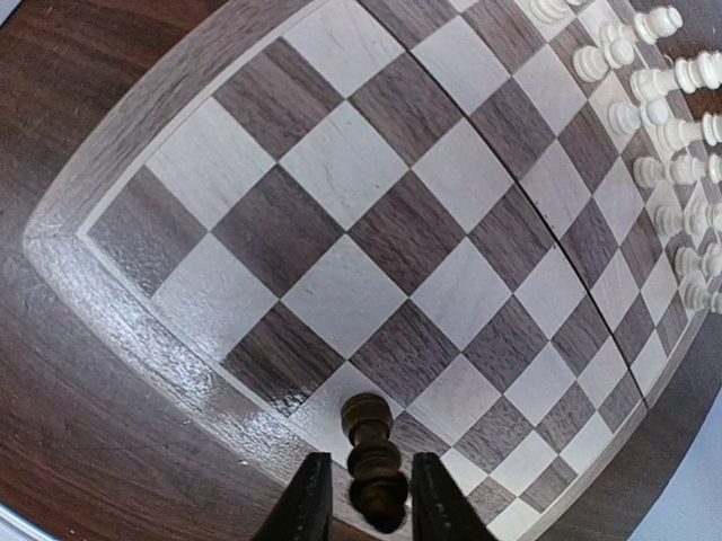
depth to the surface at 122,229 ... 103 mm
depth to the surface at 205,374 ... 116 mm
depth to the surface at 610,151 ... 143 mm
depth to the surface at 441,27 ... 117 mm
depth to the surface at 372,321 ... 126 mm
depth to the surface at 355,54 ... 112 mm
